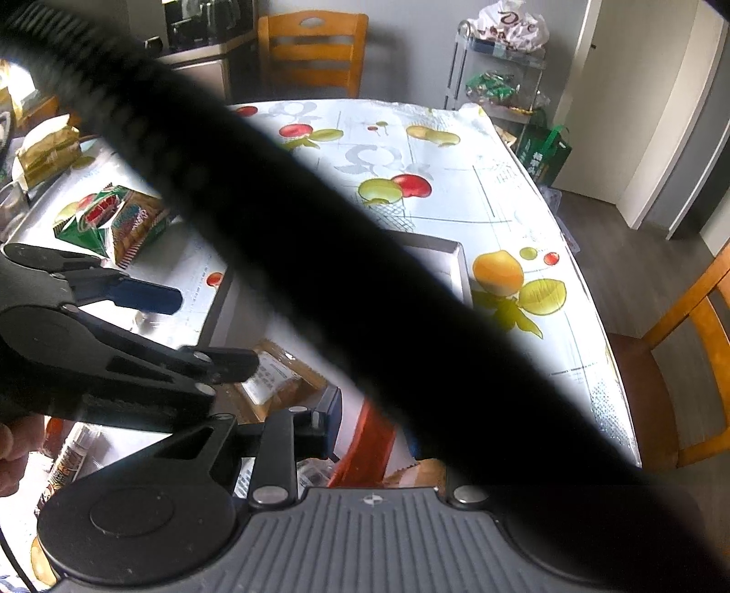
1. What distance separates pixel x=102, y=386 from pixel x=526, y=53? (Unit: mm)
Approximately 1392 millimetres
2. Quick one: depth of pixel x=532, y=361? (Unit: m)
Approximately 0.259 metres
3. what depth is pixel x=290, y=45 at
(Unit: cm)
Approximately 99.0 centimetres
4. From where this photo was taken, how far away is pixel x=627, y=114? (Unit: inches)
Approximately 50.4 inches
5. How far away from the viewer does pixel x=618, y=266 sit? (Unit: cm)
Approximately 148.3 centimetres
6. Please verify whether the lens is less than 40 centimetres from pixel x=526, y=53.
No
